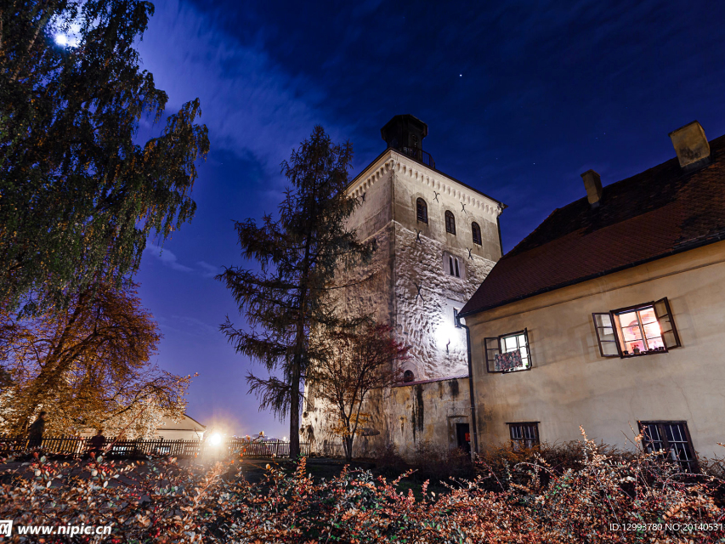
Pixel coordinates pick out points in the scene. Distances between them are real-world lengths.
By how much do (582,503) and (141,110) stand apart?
13.1 metres

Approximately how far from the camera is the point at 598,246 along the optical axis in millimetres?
12537

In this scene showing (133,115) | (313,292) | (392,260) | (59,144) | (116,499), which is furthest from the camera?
(392,260)

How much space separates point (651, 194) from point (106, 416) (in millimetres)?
23057

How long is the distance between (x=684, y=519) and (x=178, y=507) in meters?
4.85

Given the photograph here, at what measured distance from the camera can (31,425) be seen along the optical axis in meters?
13.7

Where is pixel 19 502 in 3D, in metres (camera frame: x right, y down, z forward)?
(-2.57, 1.73, 2.81)

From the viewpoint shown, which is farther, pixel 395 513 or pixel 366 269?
pixel 366 269

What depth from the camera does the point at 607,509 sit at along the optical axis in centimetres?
419

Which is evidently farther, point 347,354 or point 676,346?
point 347,354

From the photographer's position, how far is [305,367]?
43.7ft

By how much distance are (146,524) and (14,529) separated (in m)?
0.89

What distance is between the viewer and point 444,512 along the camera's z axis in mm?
4416

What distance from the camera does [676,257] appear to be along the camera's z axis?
997 centimetres

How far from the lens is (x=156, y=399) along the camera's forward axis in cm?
1721

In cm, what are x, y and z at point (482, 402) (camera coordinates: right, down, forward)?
(435, 472, 1331)

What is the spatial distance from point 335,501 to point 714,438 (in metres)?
9.34

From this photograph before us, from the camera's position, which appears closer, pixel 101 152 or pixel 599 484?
pixel 599 484

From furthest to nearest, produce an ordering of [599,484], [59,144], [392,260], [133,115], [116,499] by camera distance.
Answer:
[392,260] → [133,115] → [59,144] → [599,484] → [116,499]

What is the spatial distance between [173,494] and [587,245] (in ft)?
46.3

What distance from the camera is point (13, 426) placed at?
12712 millimetres

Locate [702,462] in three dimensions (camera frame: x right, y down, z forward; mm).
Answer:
(7863, 4410, 8429)

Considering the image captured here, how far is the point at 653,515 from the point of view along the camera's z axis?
387cm
